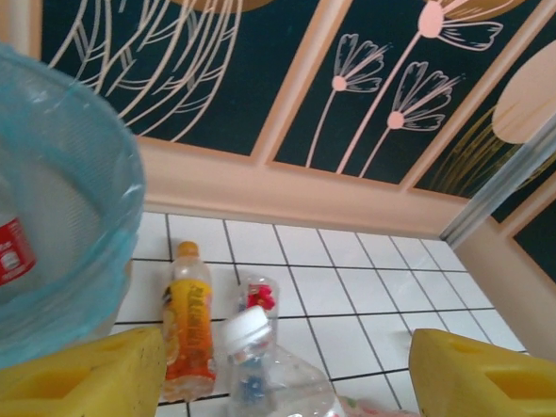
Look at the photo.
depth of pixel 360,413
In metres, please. 0.442m
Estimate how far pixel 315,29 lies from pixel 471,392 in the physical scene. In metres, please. 0.527m
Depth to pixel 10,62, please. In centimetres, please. 26.5cm
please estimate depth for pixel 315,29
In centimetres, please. 51.2cm
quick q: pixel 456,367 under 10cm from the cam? yes
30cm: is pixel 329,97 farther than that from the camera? yes
